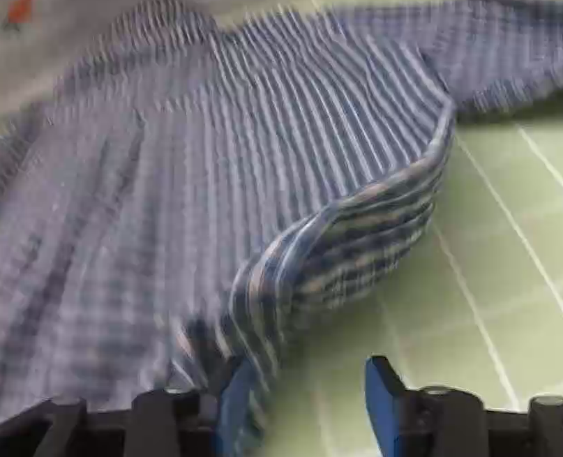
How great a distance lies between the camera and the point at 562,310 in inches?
7.87

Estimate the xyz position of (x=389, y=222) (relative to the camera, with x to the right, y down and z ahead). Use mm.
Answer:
(39, -2, 184)

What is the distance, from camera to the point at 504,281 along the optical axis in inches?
8.65

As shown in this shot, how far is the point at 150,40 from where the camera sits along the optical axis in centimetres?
51.3

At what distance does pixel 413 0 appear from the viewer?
438 millimetres

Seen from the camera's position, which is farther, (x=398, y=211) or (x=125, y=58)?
(x=125, y=58)

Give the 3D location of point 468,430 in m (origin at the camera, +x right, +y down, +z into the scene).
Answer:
(0.031, 0.034, 0.078)

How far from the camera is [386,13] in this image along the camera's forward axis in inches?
16.07

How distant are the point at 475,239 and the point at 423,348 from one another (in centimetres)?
6.4

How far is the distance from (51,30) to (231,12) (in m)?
0.213

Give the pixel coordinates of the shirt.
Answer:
(160, 174)

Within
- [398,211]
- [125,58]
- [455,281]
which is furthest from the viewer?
[125,58]

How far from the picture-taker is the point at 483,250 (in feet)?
0.771

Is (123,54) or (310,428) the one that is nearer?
(310,428)

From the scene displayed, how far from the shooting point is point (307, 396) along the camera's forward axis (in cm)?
21.2

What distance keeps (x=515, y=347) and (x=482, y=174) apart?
0.108 meters

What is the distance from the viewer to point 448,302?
0.729 ft

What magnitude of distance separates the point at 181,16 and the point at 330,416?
18.01 inches
